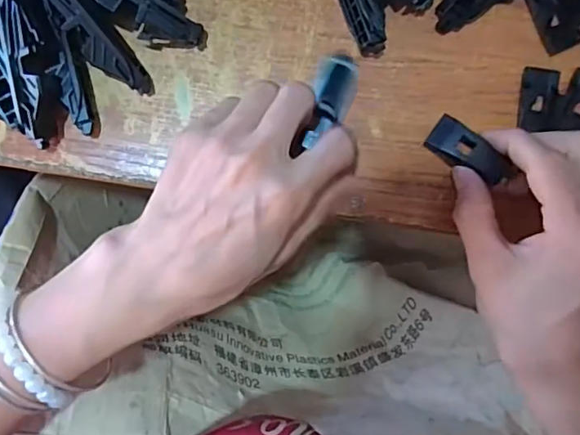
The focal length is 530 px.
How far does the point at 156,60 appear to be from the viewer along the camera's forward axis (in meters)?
0.290

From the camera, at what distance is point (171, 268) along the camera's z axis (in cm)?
23.2

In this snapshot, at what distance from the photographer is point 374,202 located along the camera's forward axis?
29.9 centimetres

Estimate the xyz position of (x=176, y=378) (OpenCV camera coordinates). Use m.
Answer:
(-0.079, 0.108, 0.360)

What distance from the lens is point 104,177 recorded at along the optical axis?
0.944 ft

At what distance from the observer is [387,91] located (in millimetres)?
300

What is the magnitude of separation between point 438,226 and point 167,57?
174 mm

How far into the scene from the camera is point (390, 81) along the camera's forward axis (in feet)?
0.984

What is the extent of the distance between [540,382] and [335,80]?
6.72 inches

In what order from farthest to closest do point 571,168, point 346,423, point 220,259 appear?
point 346,423
point 571,168
point 220,259

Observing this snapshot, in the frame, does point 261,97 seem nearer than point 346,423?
Yes

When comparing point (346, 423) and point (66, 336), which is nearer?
point (66, 336)

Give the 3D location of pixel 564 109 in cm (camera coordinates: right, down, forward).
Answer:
(14.3, -5.8, 30.1)

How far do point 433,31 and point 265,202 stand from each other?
15.0 centimetres

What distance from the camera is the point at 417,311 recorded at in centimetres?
44.8

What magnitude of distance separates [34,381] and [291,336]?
27.7cm

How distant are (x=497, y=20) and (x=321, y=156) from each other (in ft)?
0.470

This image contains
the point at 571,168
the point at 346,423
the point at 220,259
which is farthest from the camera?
the point at 346,423

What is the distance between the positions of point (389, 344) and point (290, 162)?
0.900 ft

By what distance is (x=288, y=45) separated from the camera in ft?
0.967

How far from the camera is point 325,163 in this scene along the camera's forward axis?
0.239m

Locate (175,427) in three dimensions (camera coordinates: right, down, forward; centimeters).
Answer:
(-7.5, 13.4, 34.1)
